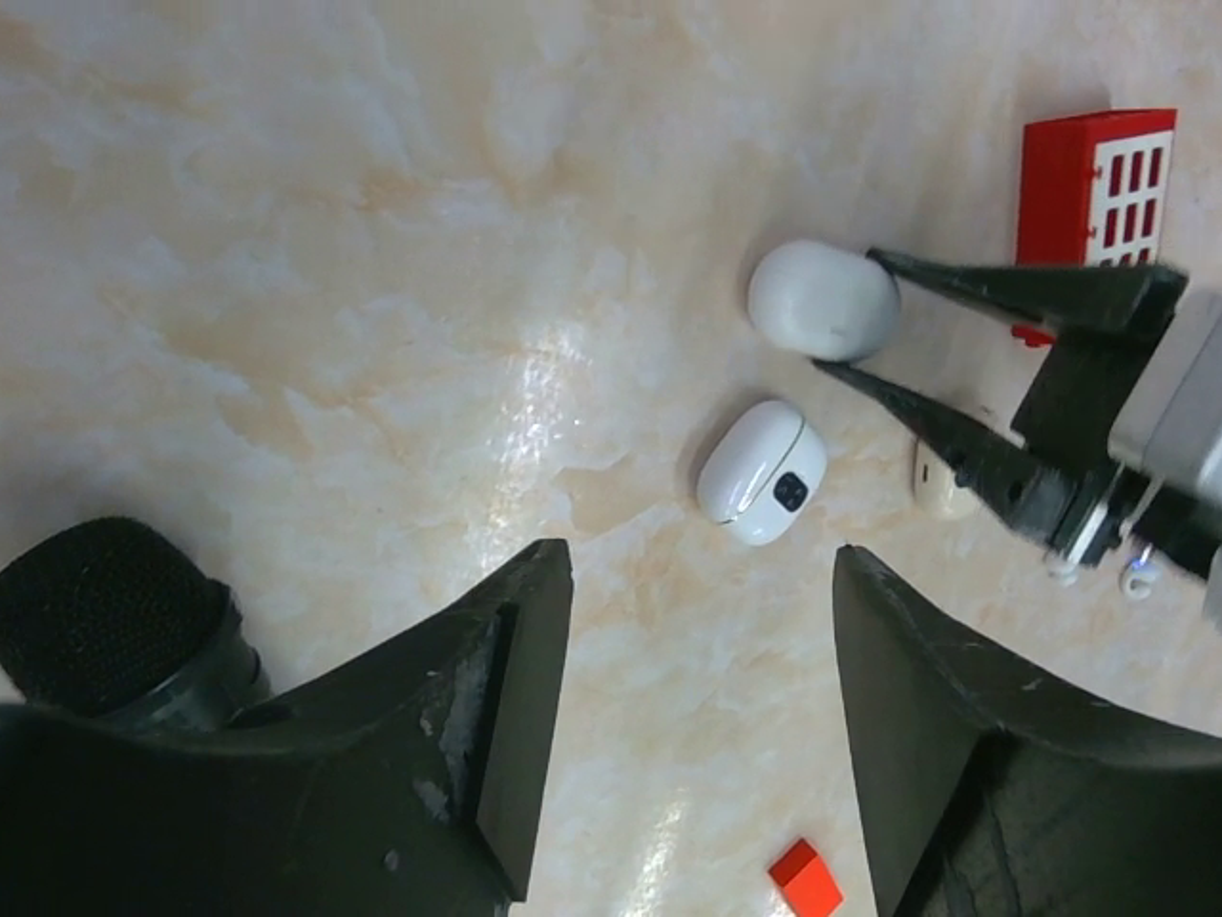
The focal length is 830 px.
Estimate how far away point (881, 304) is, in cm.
30.7
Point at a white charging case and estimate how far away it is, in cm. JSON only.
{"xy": [762, 472], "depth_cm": 30.5}
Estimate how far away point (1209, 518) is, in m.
0.188
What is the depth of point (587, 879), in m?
0.354
